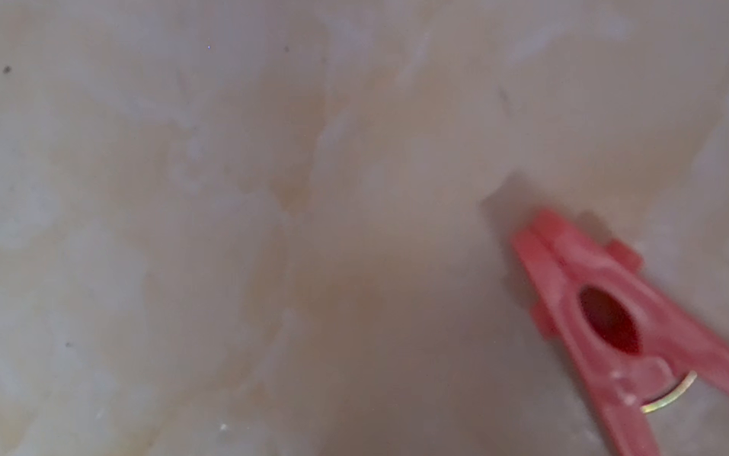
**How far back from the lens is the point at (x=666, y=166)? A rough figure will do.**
~3 inches.

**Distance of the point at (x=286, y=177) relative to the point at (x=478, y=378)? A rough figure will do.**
~2 inches.

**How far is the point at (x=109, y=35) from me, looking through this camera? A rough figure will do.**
~4 inches.

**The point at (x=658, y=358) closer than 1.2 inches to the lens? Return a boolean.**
False

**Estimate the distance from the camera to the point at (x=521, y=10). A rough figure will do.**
~3 inches.

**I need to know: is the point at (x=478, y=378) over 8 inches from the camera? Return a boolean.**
False

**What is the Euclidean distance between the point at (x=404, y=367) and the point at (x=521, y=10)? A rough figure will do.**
~2 inches.

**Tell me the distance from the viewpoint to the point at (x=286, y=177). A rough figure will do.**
~4 inches.

